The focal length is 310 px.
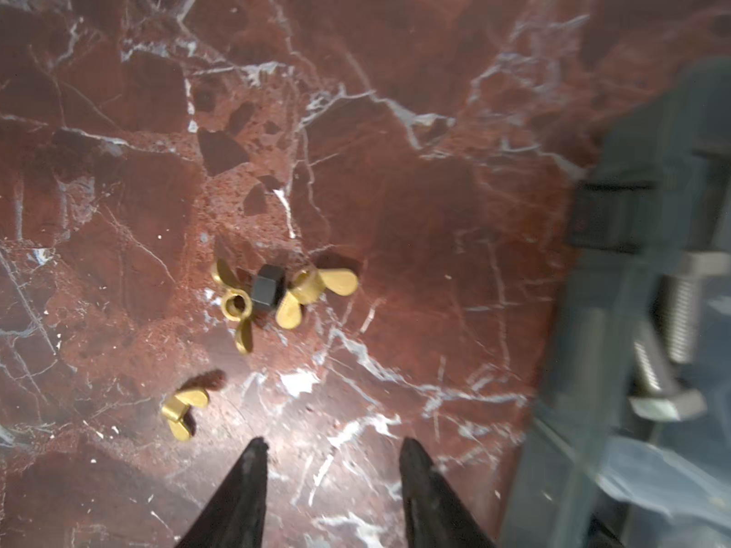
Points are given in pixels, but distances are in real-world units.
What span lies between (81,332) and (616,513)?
319mm

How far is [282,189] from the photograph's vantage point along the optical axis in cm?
16.8

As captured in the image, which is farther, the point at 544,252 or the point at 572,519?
the point at 544,252

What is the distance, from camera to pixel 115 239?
0.17 metres

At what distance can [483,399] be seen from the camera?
0.580 feet

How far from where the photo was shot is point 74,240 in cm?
16.8

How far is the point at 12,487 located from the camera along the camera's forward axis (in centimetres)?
17.6

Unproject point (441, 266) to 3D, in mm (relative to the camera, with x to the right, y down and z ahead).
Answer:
(40, -4, 172)

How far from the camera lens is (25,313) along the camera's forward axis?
0.556 feet

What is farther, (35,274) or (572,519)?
(35,274)

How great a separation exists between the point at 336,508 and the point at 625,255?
18.7cm

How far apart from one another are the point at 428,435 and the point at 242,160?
0.585 ft

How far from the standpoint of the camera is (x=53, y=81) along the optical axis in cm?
16.2

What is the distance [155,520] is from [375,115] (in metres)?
0.26

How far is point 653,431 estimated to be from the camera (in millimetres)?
174

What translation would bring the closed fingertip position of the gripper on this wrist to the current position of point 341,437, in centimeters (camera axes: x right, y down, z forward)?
(-0.5, 3.7, 8.3)

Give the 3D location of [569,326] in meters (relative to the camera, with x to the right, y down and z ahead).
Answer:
(0.098, 0.024, 0.162)

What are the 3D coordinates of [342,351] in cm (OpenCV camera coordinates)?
(-1.4, 4.1, 17.4)

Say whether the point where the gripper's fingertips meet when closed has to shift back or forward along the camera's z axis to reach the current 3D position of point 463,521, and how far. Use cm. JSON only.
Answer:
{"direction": "back", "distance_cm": 2.8}

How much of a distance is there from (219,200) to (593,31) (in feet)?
0.69

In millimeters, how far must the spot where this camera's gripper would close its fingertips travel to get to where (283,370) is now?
89

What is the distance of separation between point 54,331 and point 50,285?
0.087ft

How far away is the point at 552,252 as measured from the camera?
173 mm

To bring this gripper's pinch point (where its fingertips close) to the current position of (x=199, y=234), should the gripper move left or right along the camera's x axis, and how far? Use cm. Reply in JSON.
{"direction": "left", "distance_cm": 8.7}
